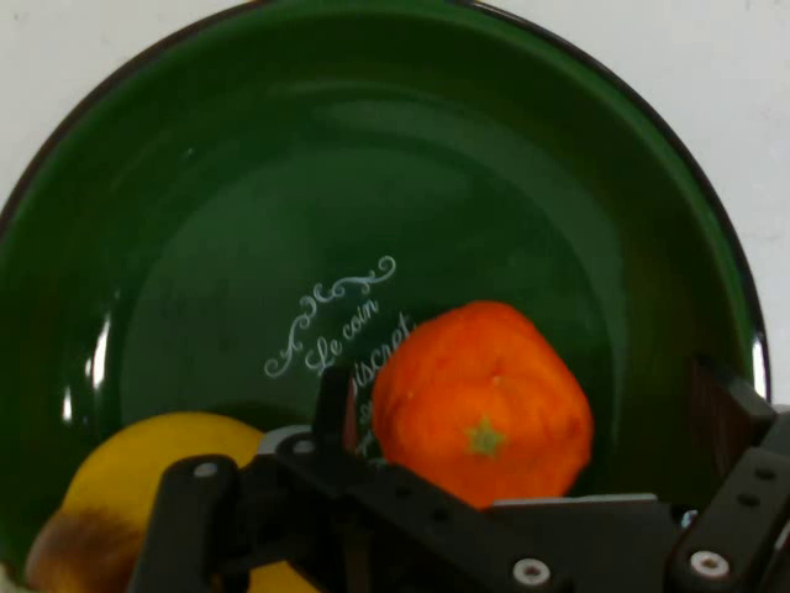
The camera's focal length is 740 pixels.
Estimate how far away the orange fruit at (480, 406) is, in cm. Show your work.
Real size ≈ 5.5 cm
Opposite edges: (398, 346), (576, 476)
Size in pixels = √((576 - 398)² + (476 - 346)²) = 220 px
Depth = focal length · real size / size in pixels = 740 · 5.5 / 220 = 18.5 cm
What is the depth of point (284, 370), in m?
0.238
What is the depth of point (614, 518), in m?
0.114
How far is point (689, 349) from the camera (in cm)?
21.4
